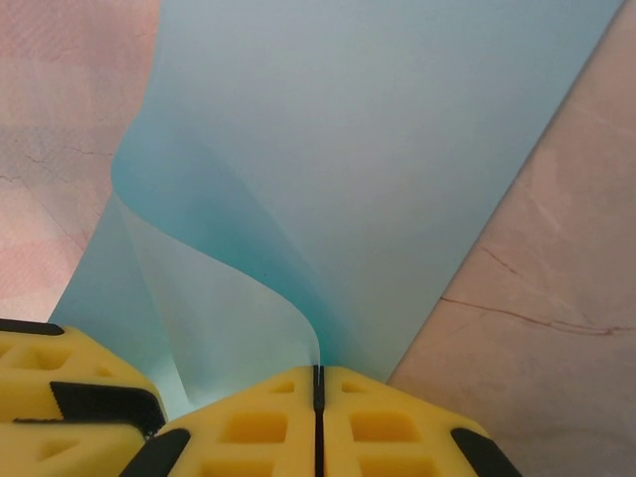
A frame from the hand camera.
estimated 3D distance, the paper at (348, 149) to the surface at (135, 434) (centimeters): 7.1
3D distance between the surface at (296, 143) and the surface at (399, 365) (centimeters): 5.3
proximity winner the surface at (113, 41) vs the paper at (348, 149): paper at (348, 149)
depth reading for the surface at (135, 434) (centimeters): 7.6
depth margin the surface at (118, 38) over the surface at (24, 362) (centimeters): 2.6
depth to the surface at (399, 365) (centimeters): 8.4
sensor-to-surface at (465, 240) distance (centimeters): 7.0
